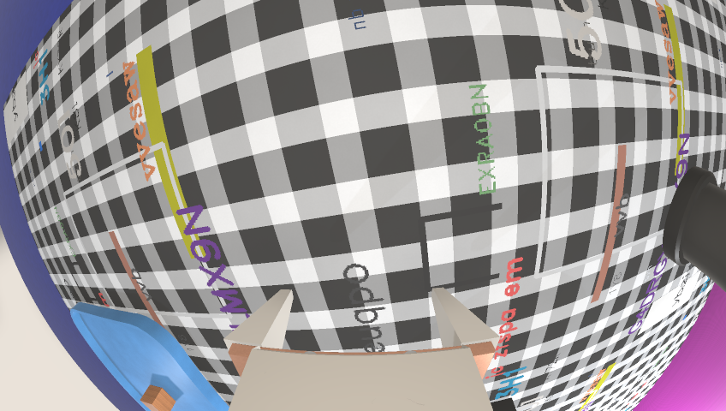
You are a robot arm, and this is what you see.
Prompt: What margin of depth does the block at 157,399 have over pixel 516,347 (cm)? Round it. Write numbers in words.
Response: Four centimetres.

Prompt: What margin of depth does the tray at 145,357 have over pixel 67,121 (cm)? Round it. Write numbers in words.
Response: Eight centimetres.

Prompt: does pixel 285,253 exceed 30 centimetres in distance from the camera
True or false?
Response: False.

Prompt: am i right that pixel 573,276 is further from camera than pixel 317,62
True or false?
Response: True.

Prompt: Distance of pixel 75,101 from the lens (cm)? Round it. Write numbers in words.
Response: Twelve centimetres.

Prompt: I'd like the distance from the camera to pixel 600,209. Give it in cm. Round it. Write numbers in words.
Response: Thirteen centimetres.

